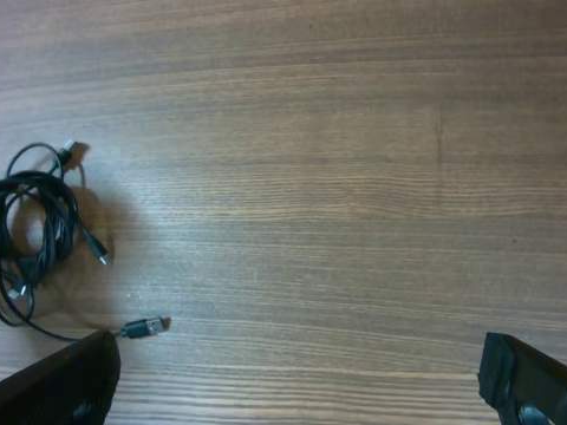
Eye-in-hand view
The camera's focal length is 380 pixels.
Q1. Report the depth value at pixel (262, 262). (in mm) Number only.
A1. 322

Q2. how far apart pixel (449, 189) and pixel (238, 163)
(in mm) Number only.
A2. 183

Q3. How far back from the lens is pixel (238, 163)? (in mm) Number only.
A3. 348

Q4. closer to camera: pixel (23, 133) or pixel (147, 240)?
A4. pixel (147, 240)

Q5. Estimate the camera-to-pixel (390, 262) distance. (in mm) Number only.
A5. 302

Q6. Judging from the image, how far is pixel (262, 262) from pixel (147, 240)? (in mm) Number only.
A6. 108

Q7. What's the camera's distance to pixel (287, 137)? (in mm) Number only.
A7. 345

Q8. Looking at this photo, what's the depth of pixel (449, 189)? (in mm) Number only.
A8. 306

